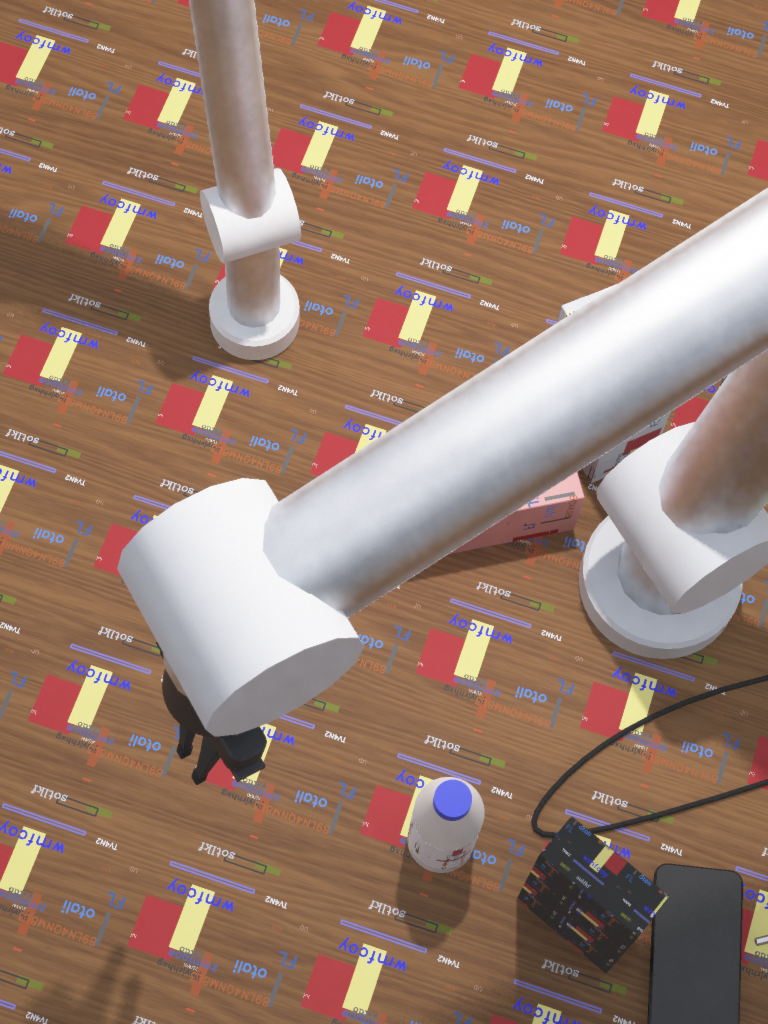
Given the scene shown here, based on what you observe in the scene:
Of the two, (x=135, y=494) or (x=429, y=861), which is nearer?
(x=429, y=861)

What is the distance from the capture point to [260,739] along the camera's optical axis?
4.160 feet

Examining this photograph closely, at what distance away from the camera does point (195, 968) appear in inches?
61.01

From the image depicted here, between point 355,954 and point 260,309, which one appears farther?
point 260,309

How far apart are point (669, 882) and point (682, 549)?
0.292 m

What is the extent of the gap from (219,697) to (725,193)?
97.8 cm

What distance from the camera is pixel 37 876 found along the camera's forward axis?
1574 mm

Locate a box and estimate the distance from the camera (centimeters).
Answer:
[590, 895], 142.5 centimeters

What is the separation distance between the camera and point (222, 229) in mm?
1582

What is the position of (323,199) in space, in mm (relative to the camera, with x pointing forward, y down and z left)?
(1847, -305, 59)

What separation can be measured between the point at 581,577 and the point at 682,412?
0.675 feet

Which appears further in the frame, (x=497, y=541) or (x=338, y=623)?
(x=497, y=541)

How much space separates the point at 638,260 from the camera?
1835mm

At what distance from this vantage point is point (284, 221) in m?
1.596

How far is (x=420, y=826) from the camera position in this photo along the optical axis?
4.938 feet

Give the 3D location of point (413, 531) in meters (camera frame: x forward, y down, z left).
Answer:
(1.119, 0.012, -0.017)

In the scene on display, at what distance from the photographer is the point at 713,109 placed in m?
1.909

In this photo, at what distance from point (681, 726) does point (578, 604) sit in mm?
141
